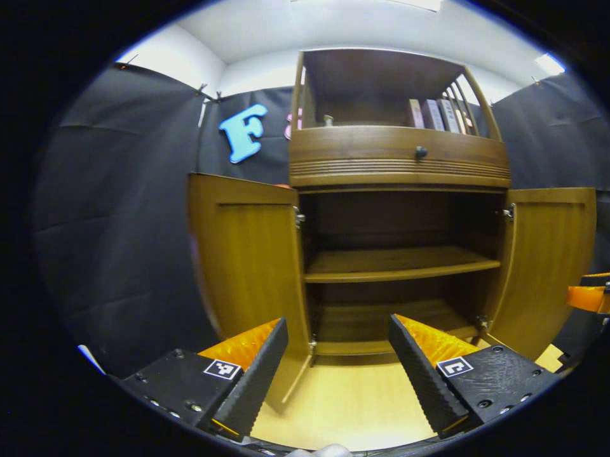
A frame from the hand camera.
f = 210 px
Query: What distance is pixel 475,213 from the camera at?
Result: I'd say 45.7 centimetres.
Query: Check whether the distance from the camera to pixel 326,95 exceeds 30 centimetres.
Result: yes
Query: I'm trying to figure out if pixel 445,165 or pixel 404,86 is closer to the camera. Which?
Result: The closer one is pixel 445,165.
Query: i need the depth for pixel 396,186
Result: Its depth is about 35.7 centimetres.
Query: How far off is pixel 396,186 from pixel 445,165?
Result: That's roughly 12.7 centimetres.
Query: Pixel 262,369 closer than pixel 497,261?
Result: yes
